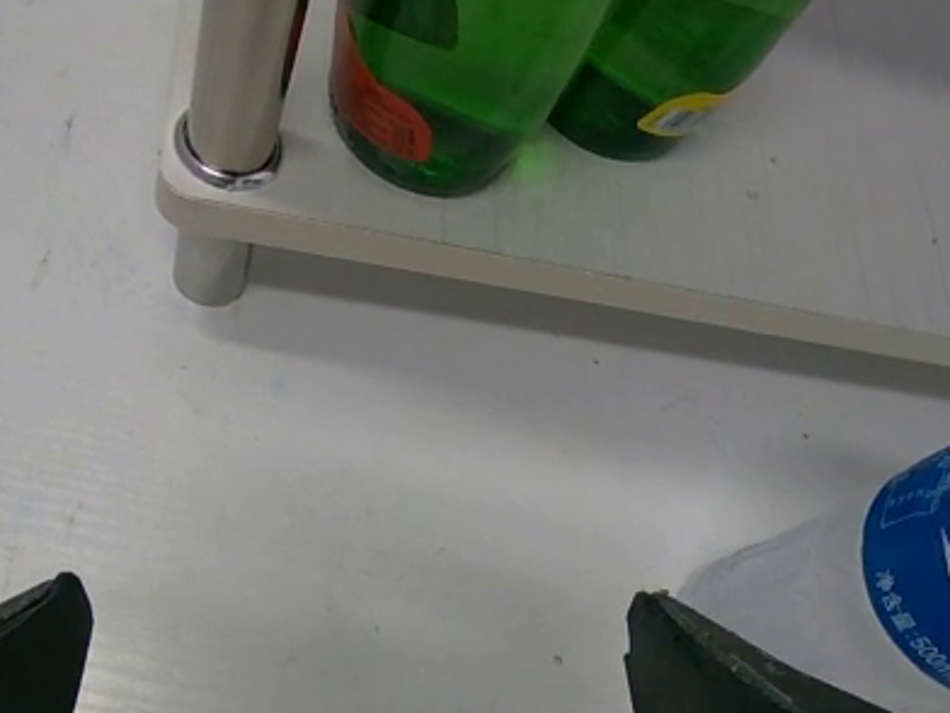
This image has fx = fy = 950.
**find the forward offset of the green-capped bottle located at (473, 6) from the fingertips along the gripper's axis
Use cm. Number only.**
14.7

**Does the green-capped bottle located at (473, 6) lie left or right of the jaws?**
right

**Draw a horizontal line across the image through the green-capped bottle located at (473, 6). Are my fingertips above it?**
no

